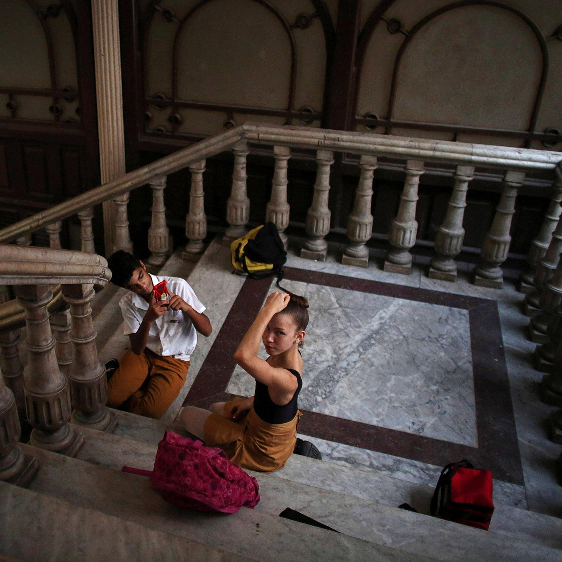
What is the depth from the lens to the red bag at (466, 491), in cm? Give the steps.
Opposite edges: (433, 493), (493, 509)
True span across the line of sight ≈ 25.5 cm
Span in pixels = √((493 − 433)² + (509 − 493)²) = 62 px
Focal length ≈ 620 px
Depth = focal length × true span ÷ span in pixels = 620 × 25.5 ÷ 62 = 255.0 cm
